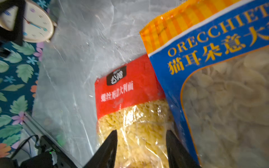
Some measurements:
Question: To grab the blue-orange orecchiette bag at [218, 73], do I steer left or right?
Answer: right

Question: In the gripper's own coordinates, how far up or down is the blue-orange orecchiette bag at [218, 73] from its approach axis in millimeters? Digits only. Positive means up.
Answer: 52

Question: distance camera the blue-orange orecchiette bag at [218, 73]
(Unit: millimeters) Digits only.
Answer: 93

